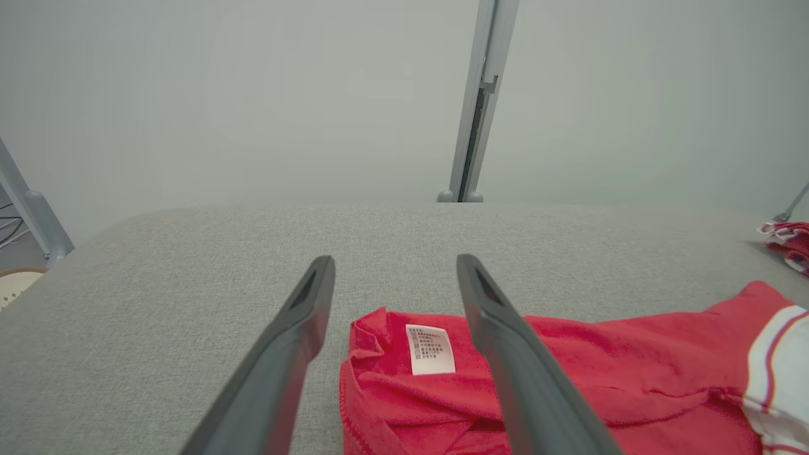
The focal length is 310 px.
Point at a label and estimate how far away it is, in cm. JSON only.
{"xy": [431, 356], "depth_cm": 18.9}
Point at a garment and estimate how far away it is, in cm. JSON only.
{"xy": [667, 371], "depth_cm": 19.9}
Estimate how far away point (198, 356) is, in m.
0.214
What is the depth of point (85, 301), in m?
0.257
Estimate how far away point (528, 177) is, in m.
0.787
